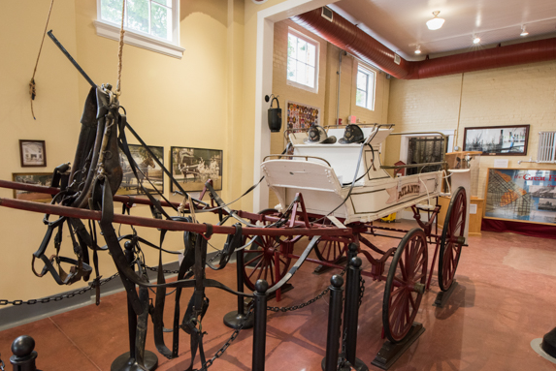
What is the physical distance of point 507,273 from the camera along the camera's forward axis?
5.64m

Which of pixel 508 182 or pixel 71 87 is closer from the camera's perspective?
pixel 71 87

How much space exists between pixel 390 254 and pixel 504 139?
7.56 m

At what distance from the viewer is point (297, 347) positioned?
315cm

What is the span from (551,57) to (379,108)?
388 centimetres

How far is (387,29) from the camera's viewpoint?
26.7 ft

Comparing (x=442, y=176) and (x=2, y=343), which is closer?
(x=2, y=343)

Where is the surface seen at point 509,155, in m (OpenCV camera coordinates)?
(5.83, -0.74, 9.11)

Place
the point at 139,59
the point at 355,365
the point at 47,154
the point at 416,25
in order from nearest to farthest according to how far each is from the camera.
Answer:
the point at 355,365 < the point at 47,154 < the point at 139,59 < the point at 416,25

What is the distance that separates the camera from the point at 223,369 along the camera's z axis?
272cm

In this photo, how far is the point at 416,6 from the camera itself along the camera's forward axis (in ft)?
22.9

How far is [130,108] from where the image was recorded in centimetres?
419

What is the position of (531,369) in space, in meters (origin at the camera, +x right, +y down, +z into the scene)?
(2.18, 1.61, 3.05)

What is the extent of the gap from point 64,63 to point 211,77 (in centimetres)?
218

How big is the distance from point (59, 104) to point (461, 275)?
19.9 feet

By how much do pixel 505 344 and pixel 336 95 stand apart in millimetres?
6491

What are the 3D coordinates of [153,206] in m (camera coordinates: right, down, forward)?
(-0.80, 0.14, 2.06)

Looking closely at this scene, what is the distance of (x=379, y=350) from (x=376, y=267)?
0.75m

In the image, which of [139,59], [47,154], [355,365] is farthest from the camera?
[139,59]

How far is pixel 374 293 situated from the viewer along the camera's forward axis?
4692 millimetres

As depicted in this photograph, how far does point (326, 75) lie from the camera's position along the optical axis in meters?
8.23

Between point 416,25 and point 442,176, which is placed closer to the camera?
point 442,176

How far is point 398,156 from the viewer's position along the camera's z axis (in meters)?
10.8
